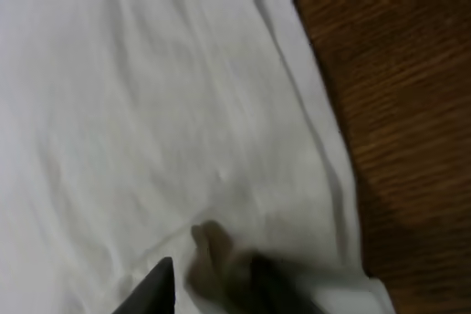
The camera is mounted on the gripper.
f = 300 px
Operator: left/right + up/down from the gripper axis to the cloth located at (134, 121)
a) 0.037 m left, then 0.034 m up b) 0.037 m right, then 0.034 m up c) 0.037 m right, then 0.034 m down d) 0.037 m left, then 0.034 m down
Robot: a
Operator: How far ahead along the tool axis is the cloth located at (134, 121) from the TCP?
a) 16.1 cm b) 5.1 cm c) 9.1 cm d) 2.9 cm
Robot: b
